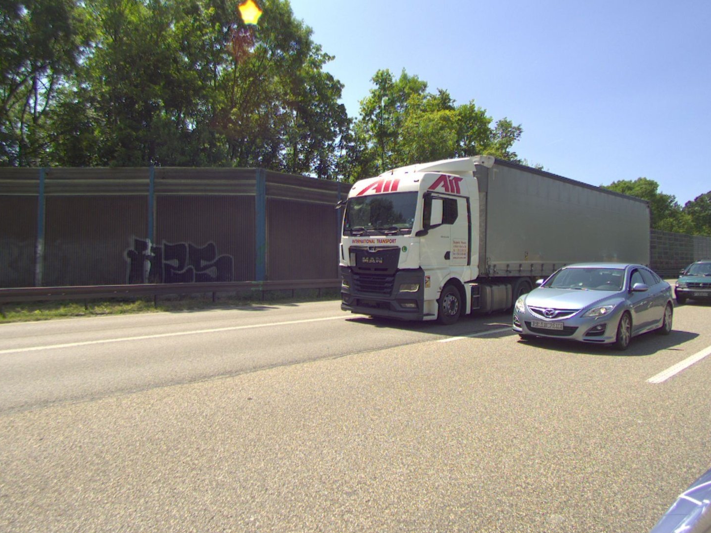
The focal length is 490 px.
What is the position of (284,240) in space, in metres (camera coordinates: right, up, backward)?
(-2.81, 0.98, -19.00)

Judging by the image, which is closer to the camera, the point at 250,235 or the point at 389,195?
the point at 389,195

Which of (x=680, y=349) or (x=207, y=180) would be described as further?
(x=207, y=180)

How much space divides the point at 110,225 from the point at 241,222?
483 cm

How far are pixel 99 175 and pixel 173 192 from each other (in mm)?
2773

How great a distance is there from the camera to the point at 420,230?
10820mm

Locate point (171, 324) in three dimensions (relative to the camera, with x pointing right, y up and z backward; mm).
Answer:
(-4127, -1256, -10606)

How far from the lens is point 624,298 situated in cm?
881

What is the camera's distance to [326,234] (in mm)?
20620

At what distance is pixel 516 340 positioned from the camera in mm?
9413

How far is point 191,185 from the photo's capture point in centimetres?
1785

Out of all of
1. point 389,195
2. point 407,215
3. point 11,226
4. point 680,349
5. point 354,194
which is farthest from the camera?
point 11,226

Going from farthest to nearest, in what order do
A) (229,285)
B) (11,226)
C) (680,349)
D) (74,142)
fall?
1. (74,142)
2. (11,226)
3. (229,285)
4. (680,349)

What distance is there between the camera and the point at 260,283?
16.4 metres

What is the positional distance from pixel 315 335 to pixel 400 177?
4249 millimetres

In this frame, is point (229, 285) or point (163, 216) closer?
point (229, 285)

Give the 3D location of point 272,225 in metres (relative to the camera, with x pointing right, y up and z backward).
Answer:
(-3.21, 1.54, -18.65)

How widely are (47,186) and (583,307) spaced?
692 inches

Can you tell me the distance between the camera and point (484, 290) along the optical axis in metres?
12.9

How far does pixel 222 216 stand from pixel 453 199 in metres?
9.57

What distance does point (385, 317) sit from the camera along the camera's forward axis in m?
12.6

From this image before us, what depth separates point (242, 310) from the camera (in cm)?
1377

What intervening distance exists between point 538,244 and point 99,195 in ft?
49.2
